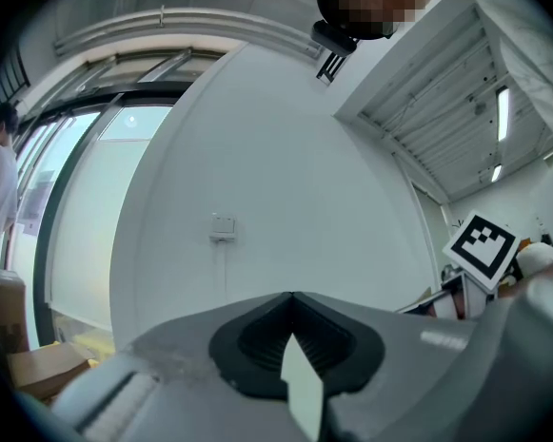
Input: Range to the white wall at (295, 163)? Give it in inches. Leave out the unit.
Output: 28.0
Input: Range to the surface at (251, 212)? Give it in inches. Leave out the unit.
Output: 21.4
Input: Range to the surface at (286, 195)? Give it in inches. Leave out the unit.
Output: 24.6
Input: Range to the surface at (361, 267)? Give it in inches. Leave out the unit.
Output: 24.9
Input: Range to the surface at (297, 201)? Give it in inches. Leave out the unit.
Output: 24.9
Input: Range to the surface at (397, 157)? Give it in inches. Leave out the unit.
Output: 58.7
